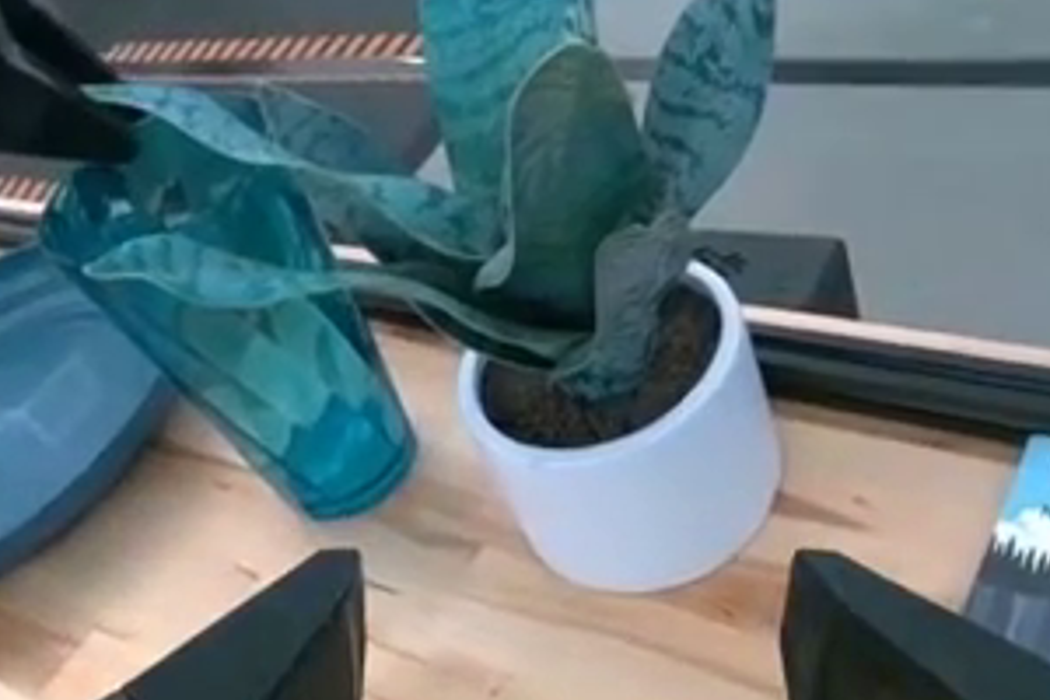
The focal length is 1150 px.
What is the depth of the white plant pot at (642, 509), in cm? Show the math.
Actual size: about 9.3 cm
Edges: (505, 497), (765, 393)
Size in the image = sqrt((765 - 505)^2 + (497 - 393)^2) = 280 px
Distance from the camera = focal length * actual size / size in the image = 1150 * 9.3 / 280 = 38.2 cm
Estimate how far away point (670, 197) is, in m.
0.31
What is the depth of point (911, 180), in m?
1.85
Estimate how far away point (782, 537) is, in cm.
39.5
